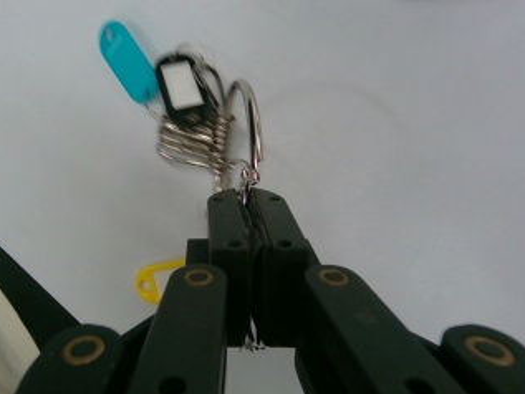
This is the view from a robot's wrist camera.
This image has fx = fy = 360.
As the frame is displayed, does the yellow tag near (153, 280) sit down or up from the blue tag near (126, 50)?
down

Keeping the camera still, which direction would the black tag near (179, 81) have to move to be centred left-to-right in the image? Answer left or right.
right

With respect to the yellow tag near (153, 280), what is the relative position of the black tag near (179, 81) along the camera's left/right, up/down and forward/back axes?
0.017 m to the right, 0.104 m up, 0.025 m back

Is the black tag near (179, 81) narrow enough to fit between gripper fingers opened all the way to 0.01 m? (Y/N)
N

Would the blue tag near (126, 50) be narrow enough to fit between fingers spread 0.05 m apart? (Y/N)
Y

